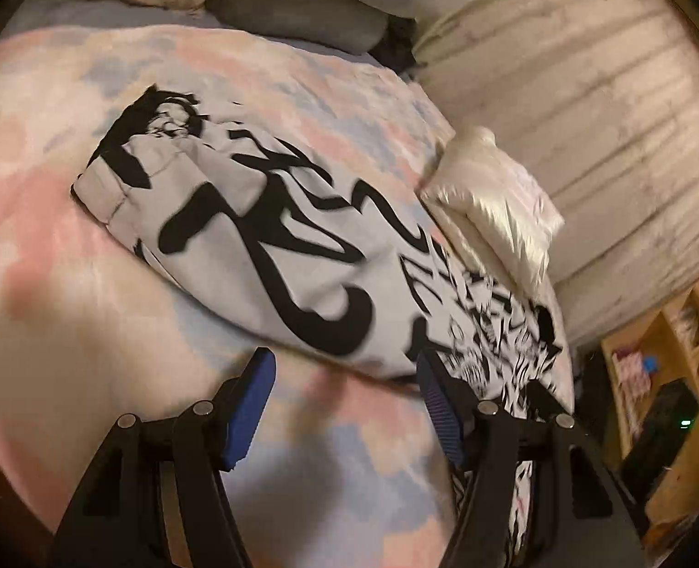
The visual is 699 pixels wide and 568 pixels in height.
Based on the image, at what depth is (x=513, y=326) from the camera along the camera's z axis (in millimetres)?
460

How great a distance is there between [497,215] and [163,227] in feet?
1.371

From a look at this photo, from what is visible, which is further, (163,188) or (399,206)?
(399,206)

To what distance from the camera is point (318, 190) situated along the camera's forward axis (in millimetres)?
191

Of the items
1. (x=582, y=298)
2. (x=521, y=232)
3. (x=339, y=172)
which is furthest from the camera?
(x=582, y=298)

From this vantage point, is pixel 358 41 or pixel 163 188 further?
pixel 358 41

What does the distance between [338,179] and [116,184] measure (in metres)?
0.185

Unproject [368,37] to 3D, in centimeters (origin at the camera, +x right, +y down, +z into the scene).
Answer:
(5.8, -73.1, 60.1)

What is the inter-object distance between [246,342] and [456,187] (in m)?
0.373

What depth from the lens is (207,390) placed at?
0.337ft

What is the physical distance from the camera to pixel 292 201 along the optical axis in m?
0.164

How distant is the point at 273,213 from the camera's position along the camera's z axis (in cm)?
14.7

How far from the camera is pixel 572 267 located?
1.354 meters

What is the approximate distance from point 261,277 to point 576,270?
6.220ft

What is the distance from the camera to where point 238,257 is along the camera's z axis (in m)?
0.121

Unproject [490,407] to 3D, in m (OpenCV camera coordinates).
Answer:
(0.044, 0.039, 0.074)

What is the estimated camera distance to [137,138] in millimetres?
104

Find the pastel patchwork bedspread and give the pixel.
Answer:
[309, 468]
